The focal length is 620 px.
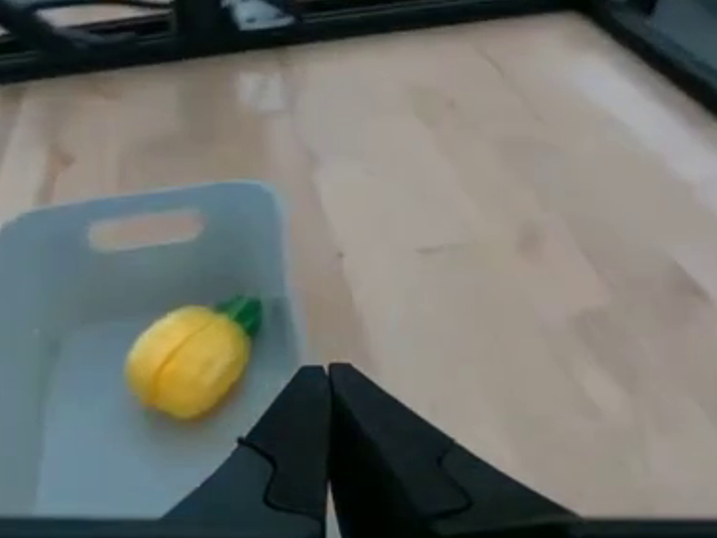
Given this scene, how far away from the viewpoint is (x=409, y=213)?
16.01 inches

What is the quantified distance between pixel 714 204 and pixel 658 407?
0.17 m

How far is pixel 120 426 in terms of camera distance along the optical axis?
282 mm

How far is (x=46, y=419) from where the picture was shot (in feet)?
0.92

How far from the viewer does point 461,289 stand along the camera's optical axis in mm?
358

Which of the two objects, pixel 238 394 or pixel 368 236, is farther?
pixel 368 236

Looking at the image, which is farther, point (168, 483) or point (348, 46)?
point (348, 46)

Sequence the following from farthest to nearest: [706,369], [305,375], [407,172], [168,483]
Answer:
[407,172], [706,369], [168,483], [305,375]

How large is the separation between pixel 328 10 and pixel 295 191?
27.2 cm

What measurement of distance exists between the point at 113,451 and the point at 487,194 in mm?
280

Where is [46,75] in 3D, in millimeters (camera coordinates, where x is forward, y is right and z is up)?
(536, -287, 180)

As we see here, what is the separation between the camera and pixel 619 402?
310 mm

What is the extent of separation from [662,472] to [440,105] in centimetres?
31.6

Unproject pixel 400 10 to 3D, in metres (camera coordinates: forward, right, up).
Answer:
(0.597, 0.037, 0.243)

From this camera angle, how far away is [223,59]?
567mm

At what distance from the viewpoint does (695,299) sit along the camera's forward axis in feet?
1.18

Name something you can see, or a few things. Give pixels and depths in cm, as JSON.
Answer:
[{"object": "tupperware", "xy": [33, 291], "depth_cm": 28.3}, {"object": "yellow produce", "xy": [191, 358], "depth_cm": 26.9}]

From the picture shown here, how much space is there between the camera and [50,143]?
46.0 cm
